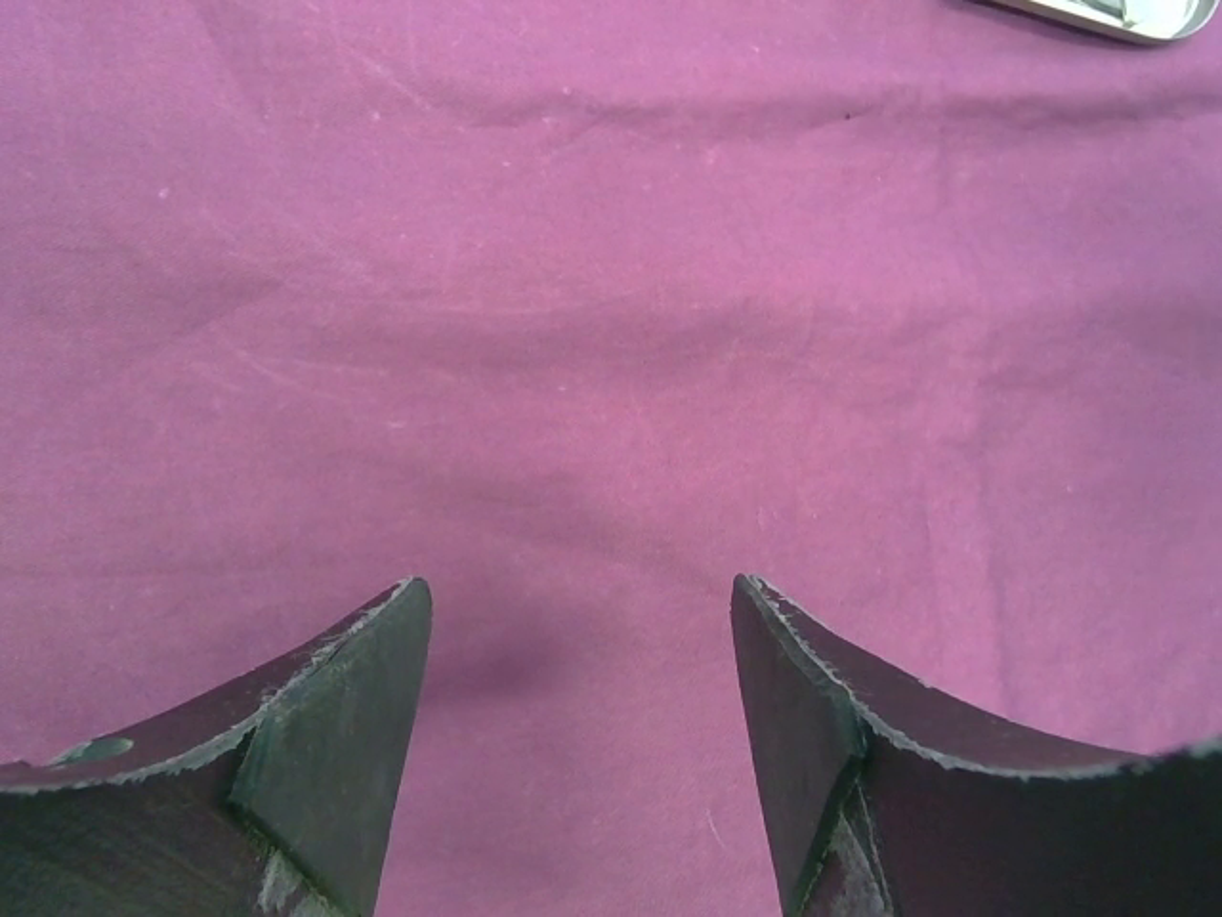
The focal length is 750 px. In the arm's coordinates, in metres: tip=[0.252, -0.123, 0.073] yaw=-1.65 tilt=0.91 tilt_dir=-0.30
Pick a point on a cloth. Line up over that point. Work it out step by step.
Cloth: pixel (575, 314)
Going straight down, the gripper lands at: (531, 560)
Gap right in the picture ≈ 0.012 m
Gap up in the picture ≈ 0.068 m
Picture right, in the arm's axes = (cos(yaw), sin(yaw)) = (cos(-1.65), sin(-1.65)) = (-0.079, -0.997)
Picture up, in the arm's axes = (-sin(yaw), cos(yaw)) = (0.997, -0.079)
Move = gap right × picture right + gap up × picture up = 0.012 × (-0.079, -0.997) + 0.068 × (0.997, -0.079) = (0.067, -0.017) m
Target = tip + move = (0.252, -0.123) + (0.067, -0.017) = (0.319, -0.140) m
Length of the move = √(0.067² + (-0.017)²) = 0.069 m
Lined up to begin with (within 0.02 m)? 0.069 ≥ 0.02, so no
